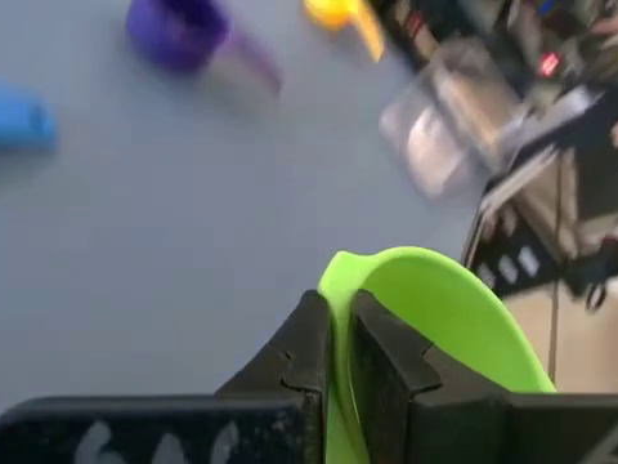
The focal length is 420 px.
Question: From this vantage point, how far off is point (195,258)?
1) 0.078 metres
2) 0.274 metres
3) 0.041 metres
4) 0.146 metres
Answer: 2)

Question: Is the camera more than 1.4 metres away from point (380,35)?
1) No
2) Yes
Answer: 1)

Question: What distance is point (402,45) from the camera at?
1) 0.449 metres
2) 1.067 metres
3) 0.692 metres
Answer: 3)

